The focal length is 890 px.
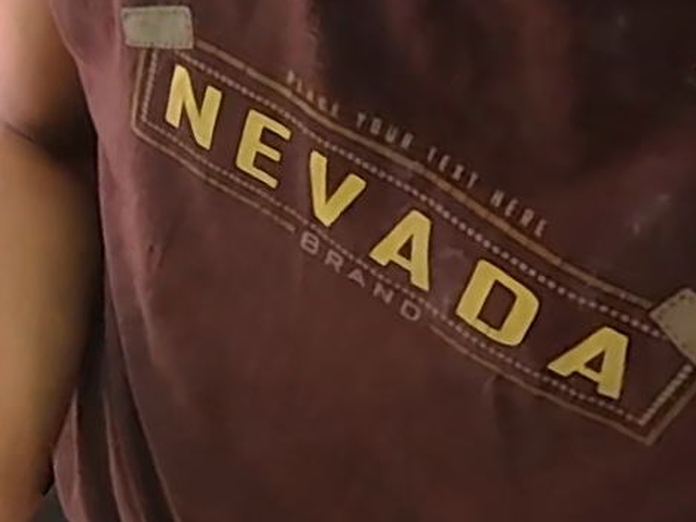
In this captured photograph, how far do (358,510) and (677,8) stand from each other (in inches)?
7.91

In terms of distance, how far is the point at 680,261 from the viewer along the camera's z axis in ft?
0.68

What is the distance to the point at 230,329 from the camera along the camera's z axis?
0.991 ft

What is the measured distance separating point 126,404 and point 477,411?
174 mm

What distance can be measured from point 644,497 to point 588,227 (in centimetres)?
8.9

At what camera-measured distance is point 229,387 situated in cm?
32.1

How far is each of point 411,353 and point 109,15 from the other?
13.7 cm

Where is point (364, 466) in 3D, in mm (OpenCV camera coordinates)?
(4, 68, 303)

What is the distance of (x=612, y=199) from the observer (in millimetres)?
206

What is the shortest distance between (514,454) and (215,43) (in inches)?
5.57

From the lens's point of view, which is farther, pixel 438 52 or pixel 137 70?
pixel 137 70

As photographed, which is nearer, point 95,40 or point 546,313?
point 546,313

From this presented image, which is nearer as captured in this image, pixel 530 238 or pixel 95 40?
pixel 530 238

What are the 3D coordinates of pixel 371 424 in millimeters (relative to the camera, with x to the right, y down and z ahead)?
(7, 52, 290)

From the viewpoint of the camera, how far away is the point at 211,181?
0.27 metres

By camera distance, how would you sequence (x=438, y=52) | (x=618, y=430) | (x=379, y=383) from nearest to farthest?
(x=438, y=52) → (x=618, y=430) → (x=379, y=383)

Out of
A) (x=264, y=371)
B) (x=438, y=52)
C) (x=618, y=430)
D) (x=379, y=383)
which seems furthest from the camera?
(x=264, y=371)

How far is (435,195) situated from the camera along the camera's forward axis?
0.23 m

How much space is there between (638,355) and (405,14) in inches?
3.80

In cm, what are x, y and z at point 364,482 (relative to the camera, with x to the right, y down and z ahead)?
(0.5, 7.4, 30.9)

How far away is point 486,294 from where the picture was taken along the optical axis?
23.4 centimetres

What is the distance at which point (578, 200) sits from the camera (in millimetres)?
210

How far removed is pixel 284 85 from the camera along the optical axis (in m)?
0.23
